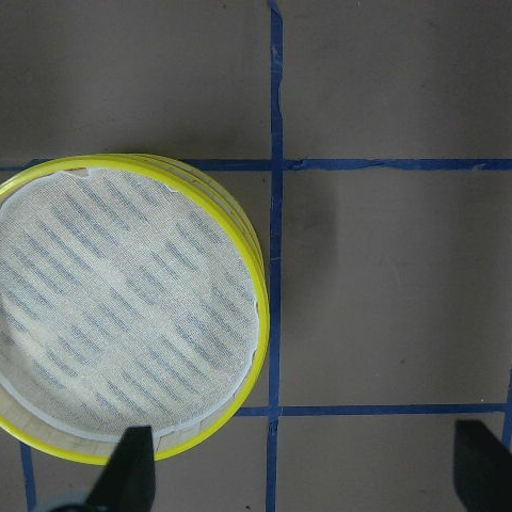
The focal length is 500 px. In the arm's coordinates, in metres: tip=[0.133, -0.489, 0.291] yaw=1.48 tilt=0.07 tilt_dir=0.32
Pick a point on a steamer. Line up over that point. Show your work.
Steamer: pixel (106, 351)
Going straight down, the gripper lands at: (268, 264)
Gap right in the picture ≈ -0.126 m
Gap up in the picture ≈ -0.048 m
Picture right, in the arm's axes = (cos(yaw), sin(yaw)) = (cos(1.48), sin(1.48)) = (0.091, 0.996)
Picture up, in the arm's axes = (-sin(yaw), cos(yaw)) = (-0.996, 0.091)
Move = gap right * picture right + gap up * picture up = -0.126 * (0.091, 0.996) + (-0.048) * (-0.996, 0.091) = (0.036, -0.130) m
Target = tip + move = (0.133, -0.489) + (0.036, -0.130) = (0.169, -0.619) m
Length of the move = sqrt(0.036^2 + (-0.130)^2) = 0.135 m
Lined up already (within 0.02 m)? 0.135 >= 0.02, so no
